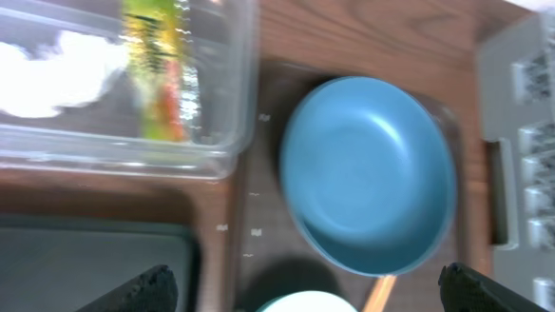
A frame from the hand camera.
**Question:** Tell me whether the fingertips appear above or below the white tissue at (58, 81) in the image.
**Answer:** below

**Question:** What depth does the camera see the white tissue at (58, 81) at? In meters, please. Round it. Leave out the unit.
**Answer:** 0.23

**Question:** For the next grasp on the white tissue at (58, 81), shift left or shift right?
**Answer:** left

